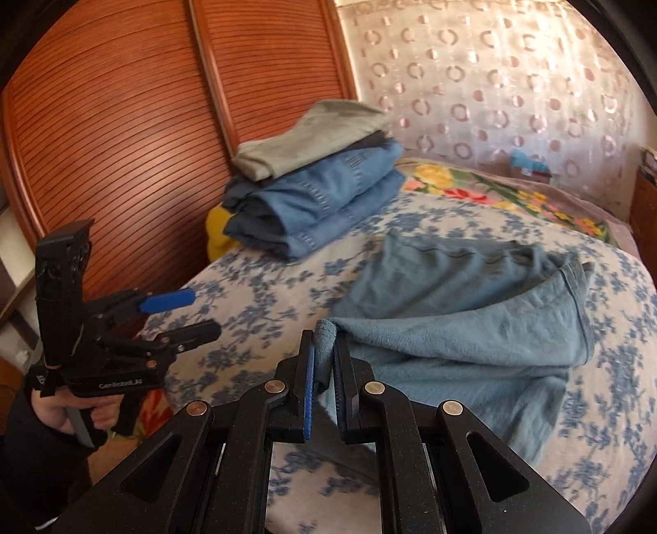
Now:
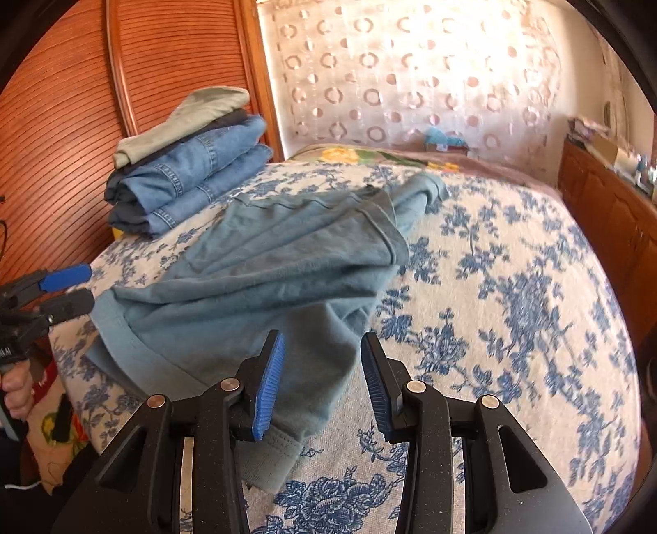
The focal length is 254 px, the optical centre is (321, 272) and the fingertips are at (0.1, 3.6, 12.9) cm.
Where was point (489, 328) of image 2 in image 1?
[600, 393]
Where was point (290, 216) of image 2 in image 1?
[459, 269]
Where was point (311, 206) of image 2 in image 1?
[474, 260]
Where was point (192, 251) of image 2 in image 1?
[357, 292]
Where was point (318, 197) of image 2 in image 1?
[473, 247]
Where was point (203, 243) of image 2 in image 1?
[368, 284]
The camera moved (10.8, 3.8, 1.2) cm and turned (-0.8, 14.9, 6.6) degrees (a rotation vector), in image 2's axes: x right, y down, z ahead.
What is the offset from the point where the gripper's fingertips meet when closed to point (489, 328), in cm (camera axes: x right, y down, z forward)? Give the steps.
In image 1: (600, 393)
Lens distortion: too large to triangulate
Depth by eye ≈ 14.0 cm
Right of the camera ≈ 11.3 cm
Down from the camera ≈ 3.8 cm
Offset = (right, down, depth) − fingertips = (11.3, 3.8, 14.0) − (0.1, 3.6, 12.9) = (11.2, 0.2, 1.1) cm
Between the fingers? no
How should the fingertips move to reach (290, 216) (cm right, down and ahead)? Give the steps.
In image 1: (459, 269)
Lens distortion: too large to triangulate
Depth by eye ≈ 25.9 cm
Right of the camera ≈ -3.2 cm
Down from the camera ≈ -5.9 cm
Offset = (right, down, depth) − fingertips = (-3.2, -5.9, 25.9) − (0.1, 3.6, 12.9) = (-3.3, -9.5, 13.0) cm
Between the fingers? no
